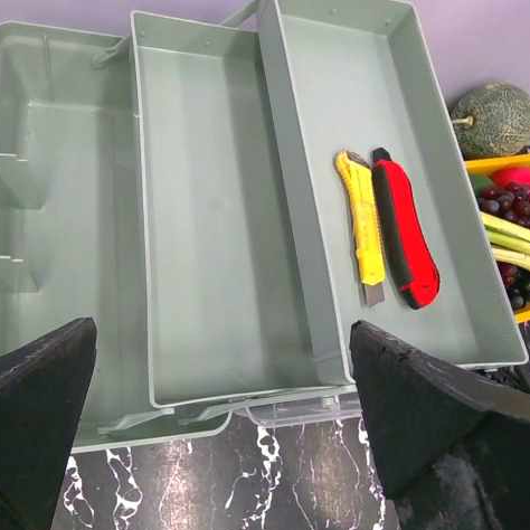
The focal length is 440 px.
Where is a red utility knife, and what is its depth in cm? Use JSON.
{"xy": [412, 265], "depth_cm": 36.4}
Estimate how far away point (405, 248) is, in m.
0.369
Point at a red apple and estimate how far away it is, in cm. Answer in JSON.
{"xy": [523, 176], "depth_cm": 66.6}
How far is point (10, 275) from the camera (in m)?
0.408
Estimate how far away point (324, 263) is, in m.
0.320
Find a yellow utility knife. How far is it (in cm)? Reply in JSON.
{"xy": [355, 172], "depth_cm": 39.3}
